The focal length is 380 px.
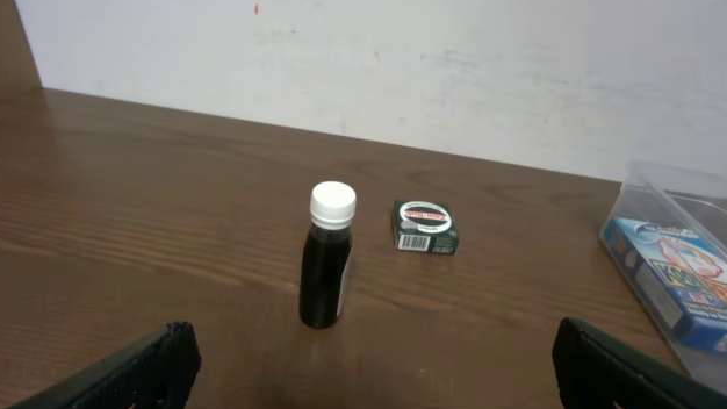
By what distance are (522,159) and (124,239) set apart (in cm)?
55.4

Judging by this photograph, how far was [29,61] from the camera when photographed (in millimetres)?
582

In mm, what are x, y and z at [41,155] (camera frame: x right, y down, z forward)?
(-380, -58, 444)

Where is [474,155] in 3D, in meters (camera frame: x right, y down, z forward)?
(0.180, -0.080, 0.610)

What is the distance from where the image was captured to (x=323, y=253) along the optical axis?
258mm

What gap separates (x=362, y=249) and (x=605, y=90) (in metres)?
0.439

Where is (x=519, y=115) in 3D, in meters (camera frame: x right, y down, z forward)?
(0.238, -0.135, 0.570)

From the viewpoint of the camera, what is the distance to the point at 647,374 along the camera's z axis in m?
0.064

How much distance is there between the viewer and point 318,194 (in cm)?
24.6

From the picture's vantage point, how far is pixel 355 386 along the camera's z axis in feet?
0.846

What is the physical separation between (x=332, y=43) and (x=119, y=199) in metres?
0.340

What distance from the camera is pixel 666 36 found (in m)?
0.497

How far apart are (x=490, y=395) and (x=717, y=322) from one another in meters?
0.210

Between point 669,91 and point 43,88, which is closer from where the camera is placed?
point 669,91

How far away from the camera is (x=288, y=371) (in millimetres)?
260

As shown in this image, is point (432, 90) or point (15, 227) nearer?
point (15, 227)

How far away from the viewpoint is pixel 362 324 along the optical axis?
11.92 inches

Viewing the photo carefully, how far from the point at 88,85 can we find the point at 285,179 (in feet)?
1.298

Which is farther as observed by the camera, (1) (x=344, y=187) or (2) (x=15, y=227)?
(2) (x=15, y=227)

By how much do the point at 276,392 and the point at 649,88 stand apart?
2.036 ft

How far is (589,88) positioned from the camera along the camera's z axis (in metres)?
0.540

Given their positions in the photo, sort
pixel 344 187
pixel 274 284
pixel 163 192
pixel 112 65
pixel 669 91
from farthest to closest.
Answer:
1. pixel 112 65
2. pixel 669 91
3. pixel 163 192
4. pixel 274 284
5. pixel 344 187

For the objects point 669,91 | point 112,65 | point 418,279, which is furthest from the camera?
point 112,65
